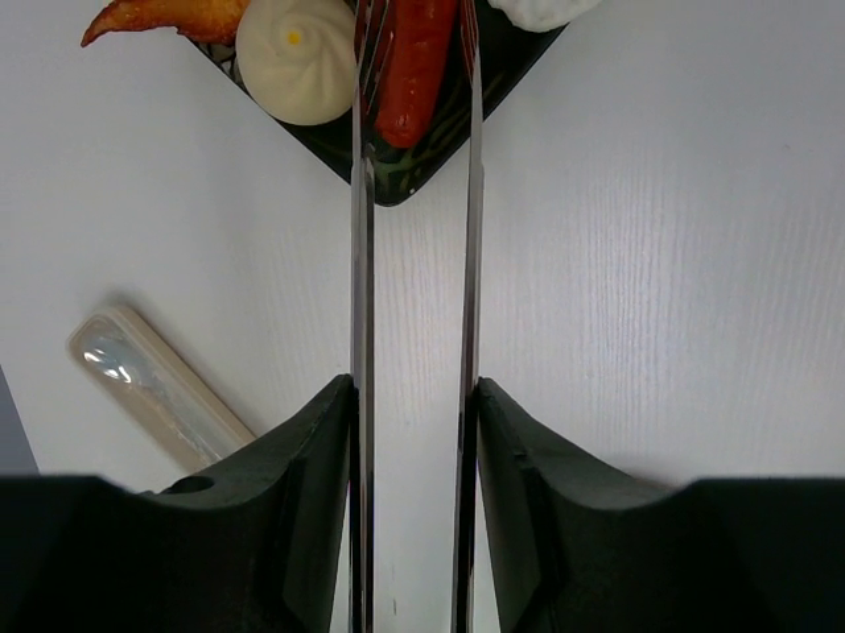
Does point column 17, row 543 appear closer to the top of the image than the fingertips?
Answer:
No.
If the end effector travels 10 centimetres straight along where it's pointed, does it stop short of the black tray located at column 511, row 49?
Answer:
Yes
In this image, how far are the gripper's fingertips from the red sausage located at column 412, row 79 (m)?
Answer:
0.147 metres in a straight line.
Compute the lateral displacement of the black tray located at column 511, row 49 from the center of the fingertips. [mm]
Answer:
Estimate: 40 millimetres to the right.
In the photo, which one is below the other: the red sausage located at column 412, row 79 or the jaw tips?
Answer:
In the photo, the jaw tips are below the red sausage located at column 412, row 79.
